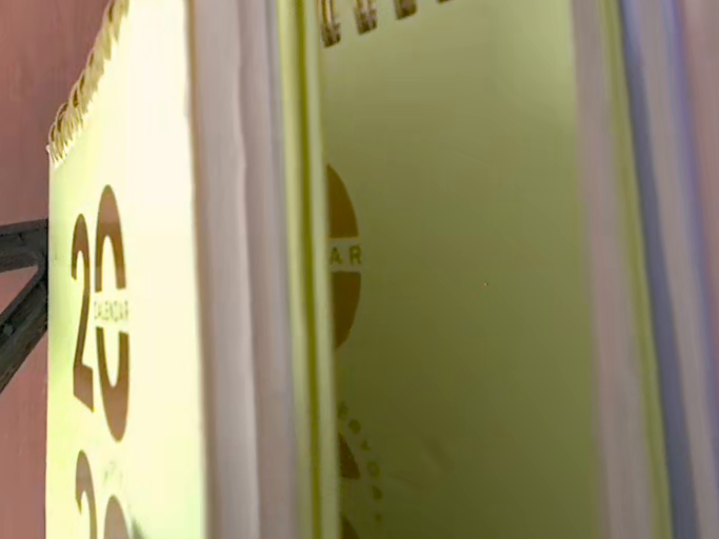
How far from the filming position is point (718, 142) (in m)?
0.109

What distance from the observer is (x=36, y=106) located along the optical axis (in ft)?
1.188

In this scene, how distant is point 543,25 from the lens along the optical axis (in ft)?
0.301

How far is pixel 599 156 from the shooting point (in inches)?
3.59

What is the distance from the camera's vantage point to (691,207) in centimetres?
10.6

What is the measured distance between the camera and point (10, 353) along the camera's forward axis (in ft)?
0.644

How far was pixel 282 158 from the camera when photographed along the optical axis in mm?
59

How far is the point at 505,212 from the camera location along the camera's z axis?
3.83 inches
